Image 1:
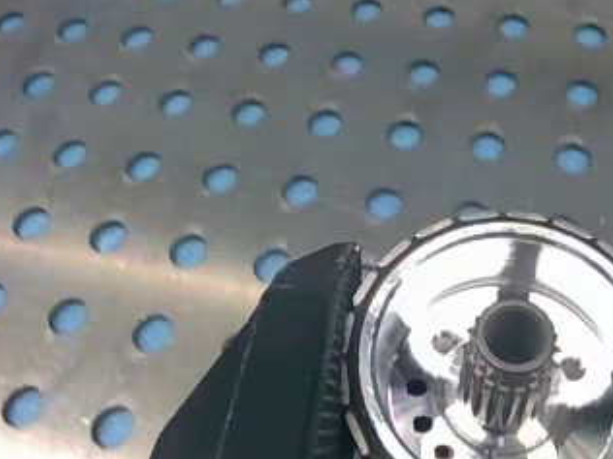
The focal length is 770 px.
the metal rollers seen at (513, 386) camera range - 8.1 centimeters
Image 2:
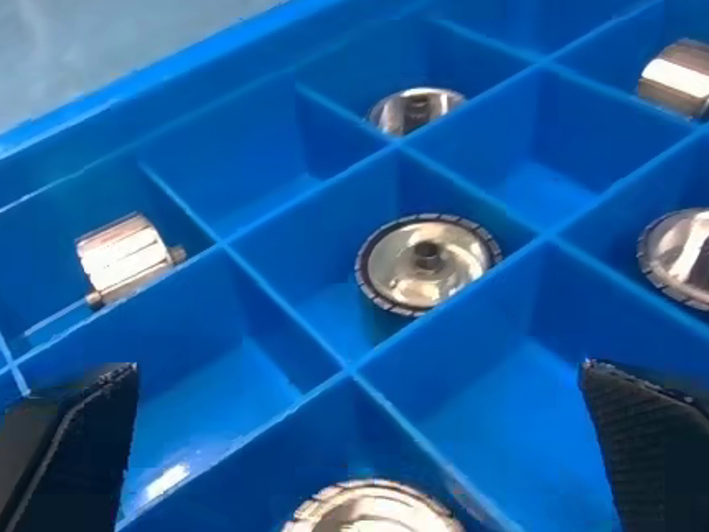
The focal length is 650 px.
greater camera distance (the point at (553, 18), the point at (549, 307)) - the point at (553, 18)
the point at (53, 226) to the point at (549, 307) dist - 13.5 centimeters
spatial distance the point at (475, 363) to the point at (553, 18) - 15.5 centimeters
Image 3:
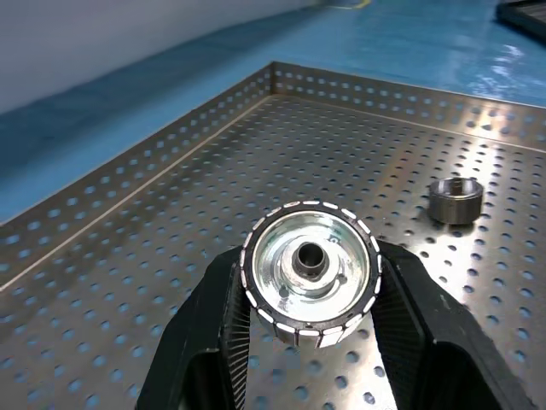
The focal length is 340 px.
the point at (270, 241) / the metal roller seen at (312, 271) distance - 1.5 centimeters
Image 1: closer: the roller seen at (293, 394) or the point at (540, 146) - the roller seen at (293, 394)
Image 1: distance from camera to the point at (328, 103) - 15.8 centimeters
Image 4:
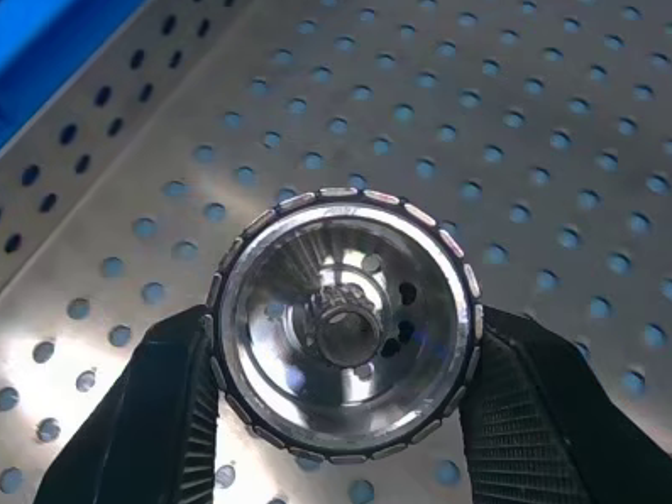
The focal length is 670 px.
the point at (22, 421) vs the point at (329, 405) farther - the point at (22, 421)
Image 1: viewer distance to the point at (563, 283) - 9.1 centimeters
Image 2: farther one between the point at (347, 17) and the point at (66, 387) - the point at (347, 17)
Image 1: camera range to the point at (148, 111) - 16.5 centimeters
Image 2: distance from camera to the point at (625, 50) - 22.9 centimeters
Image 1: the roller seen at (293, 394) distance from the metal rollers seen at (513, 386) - 2.5 centimeters
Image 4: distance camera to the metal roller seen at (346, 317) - 9.1 centimeters
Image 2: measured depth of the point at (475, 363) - 16.4 centimeters
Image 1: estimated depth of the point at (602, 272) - 8.9 centimeters
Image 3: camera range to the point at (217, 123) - 39.1 centimeters
